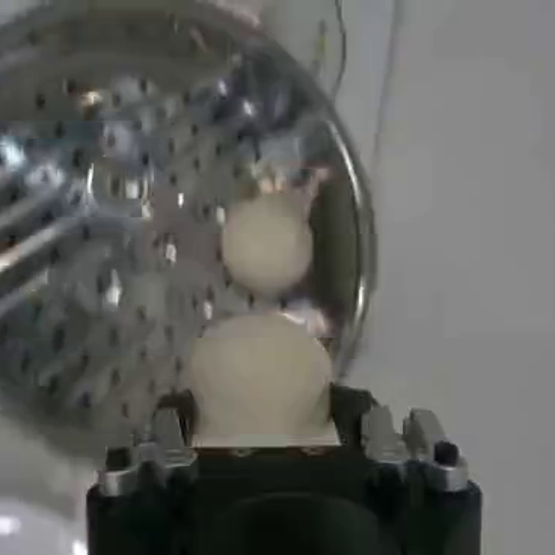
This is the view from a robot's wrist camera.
Before the grasp: does the tray baozi near (267, 243) fit within a 3 centimetres grip aperture?
A: Yes B: No
B: No
How much distance separates the camera from the tray baozi near (267, 243)?
A: 13.8 centimetres B: 22.4 centimetres C: 36.2 centimetres
C: 36.2 centimetres
